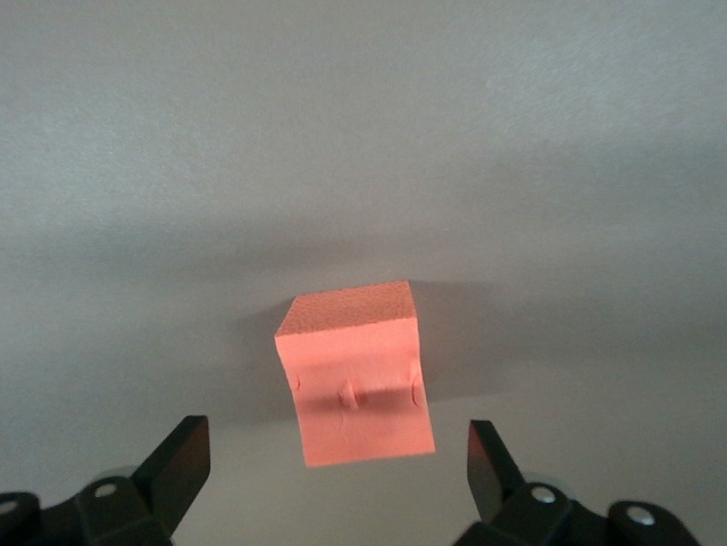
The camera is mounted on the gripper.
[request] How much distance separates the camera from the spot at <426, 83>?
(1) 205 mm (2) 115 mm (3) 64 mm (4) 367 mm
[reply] (1) 205 mm
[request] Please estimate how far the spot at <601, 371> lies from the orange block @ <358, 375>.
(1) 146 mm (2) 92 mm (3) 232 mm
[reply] (1) 146 mm
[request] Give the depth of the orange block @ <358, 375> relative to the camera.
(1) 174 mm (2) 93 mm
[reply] (1) 174 mm
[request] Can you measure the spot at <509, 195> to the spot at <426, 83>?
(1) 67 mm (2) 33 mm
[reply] (1) 67 mm
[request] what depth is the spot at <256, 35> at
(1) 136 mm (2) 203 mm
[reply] (2) 203 mm
